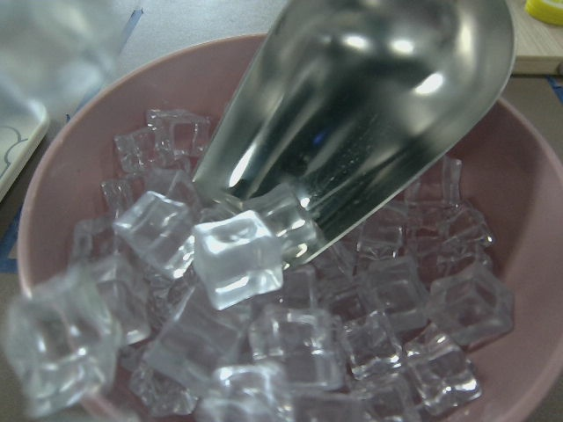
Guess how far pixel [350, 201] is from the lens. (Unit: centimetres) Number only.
18
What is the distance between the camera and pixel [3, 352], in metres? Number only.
0.21
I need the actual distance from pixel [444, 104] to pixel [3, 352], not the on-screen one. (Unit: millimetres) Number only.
241
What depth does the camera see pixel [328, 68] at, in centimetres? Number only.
18
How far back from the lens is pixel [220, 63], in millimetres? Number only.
221
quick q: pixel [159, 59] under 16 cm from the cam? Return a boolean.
false
